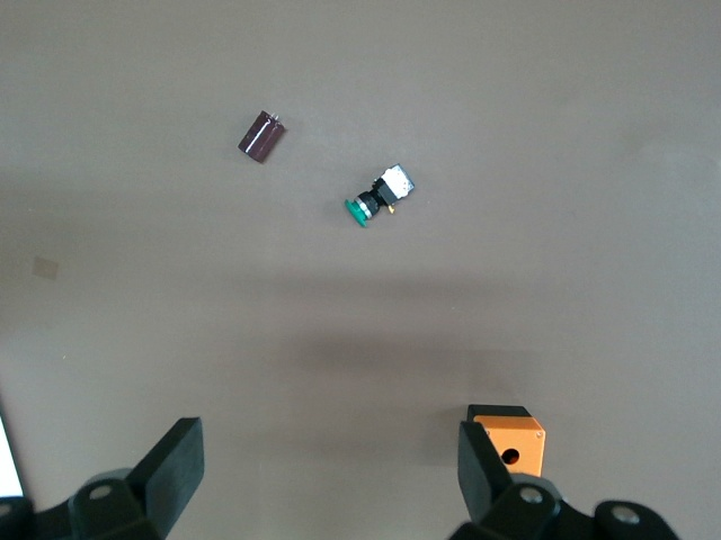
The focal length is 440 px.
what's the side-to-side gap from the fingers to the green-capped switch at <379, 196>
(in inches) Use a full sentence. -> Measured left/right from the fingertips, the green-capped switch at <379, 196> sits 1.3 inches right.
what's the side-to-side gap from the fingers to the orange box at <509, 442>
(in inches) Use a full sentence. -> Measured left/right from the fingertips, the orange box at <509, 442> sits 7.3 inches right.
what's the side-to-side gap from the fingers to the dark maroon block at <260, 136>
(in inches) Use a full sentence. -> Measured left/right from the fingertips, the dark maroon block at <260, 136> sits 4.0 inches left.
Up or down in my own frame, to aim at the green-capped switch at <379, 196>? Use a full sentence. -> As shown by the wrist cam, the gripper reaches the green-capped switch at <379, 196> in aim by moving up.
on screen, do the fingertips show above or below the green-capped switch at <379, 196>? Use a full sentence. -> In the picture, the fingertips are below the green-capped switch at <379, 196>.
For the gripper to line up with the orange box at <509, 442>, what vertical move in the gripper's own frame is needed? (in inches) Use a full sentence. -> In the wrist view, the vertical jog that puts the tool tip in line with the orange box at <509, 442> is 7.1 inches down.
